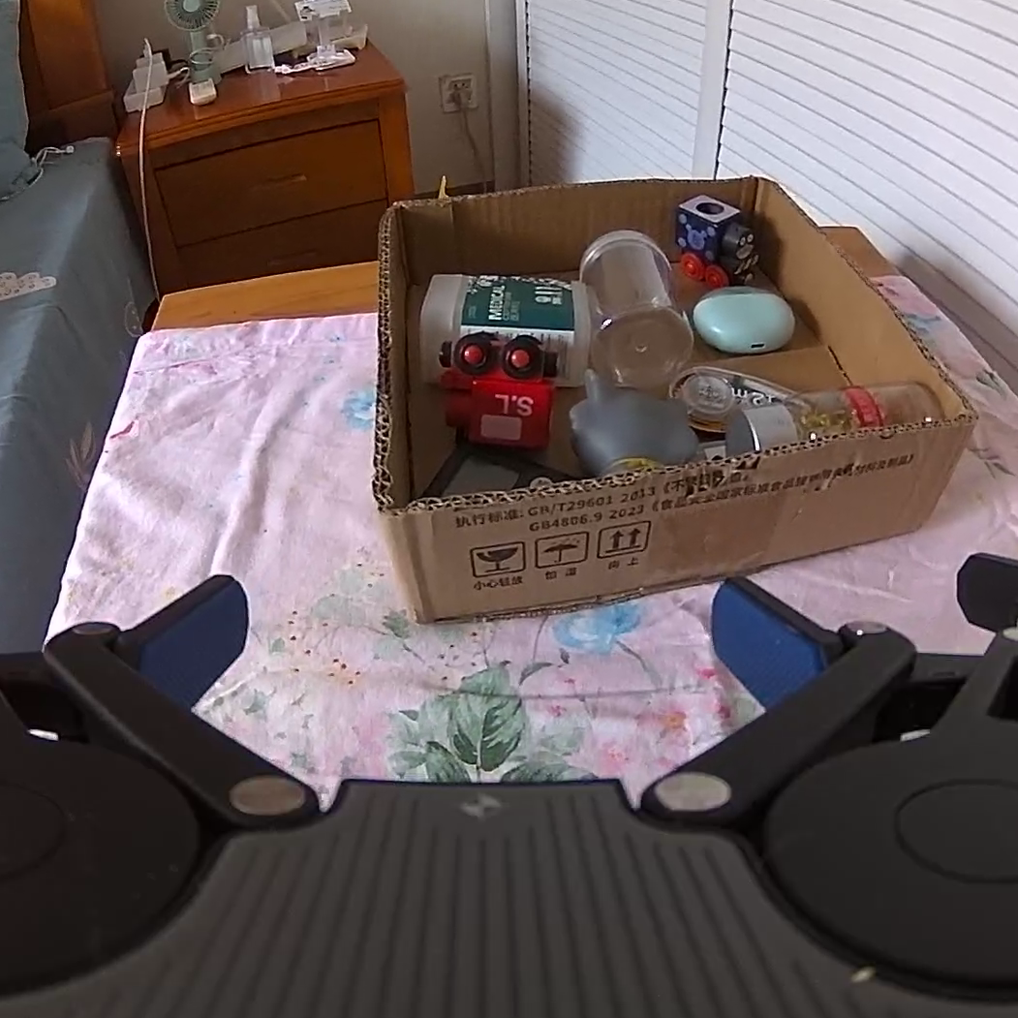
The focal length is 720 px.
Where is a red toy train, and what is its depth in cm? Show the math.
Location: (496, 380)
Edges: (441, 386), (553, 394)
Apparent size = √((553 − 441)² + (394 − 386)²) = 112 px
Real size ≈ 5.2 cm
Depth = focal length × real size ÷ apparent size = 720 × 5.2 ÷ 112 = 33.4 cm
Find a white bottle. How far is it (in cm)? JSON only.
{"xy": [259, 44], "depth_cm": 115.4}
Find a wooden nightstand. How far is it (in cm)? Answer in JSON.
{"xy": [281, 174], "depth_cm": 111.4}
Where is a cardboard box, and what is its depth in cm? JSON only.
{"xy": [706, 520], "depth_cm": 26.9}
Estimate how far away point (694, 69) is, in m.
0.852
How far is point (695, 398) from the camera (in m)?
0.347
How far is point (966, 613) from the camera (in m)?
0.146
